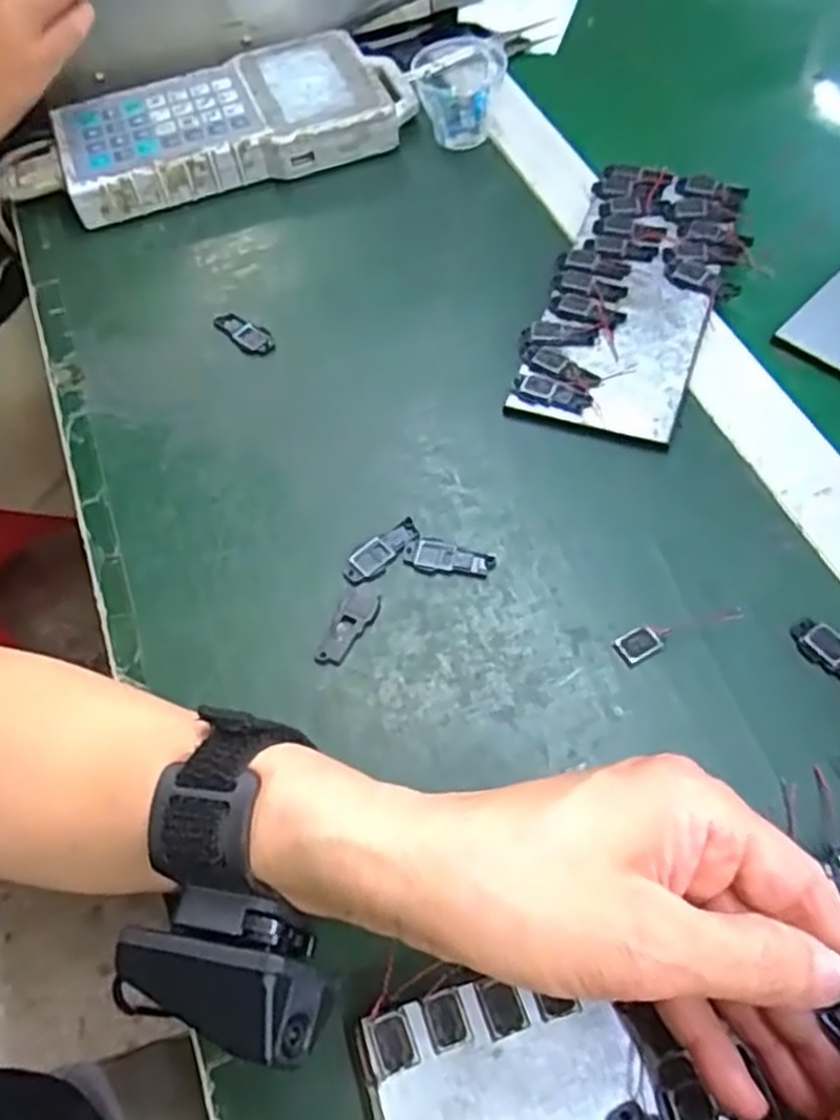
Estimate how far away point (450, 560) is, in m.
0.365
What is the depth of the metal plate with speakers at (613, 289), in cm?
43.9
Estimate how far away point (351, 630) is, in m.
0.349
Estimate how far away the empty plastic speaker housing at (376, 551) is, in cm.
37.0
